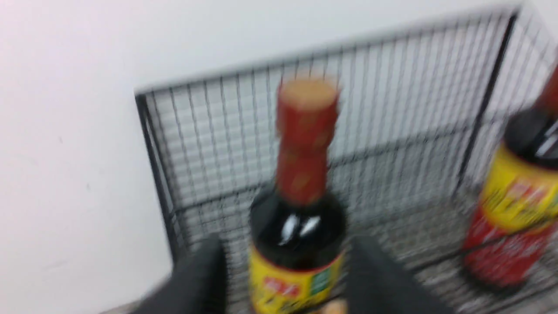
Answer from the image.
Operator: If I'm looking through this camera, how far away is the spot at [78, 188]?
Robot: 0.333 m
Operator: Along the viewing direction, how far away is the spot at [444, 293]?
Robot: 0.432 m
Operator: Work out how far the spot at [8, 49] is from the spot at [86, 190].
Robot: 0.130 m
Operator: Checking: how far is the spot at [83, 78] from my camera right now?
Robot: 0.279 m
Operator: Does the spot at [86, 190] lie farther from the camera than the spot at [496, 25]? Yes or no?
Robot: No
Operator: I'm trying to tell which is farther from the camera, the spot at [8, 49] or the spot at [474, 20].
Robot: The spot at [474, 20]
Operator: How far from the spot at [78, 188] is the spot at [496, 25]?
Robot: 0.420 m
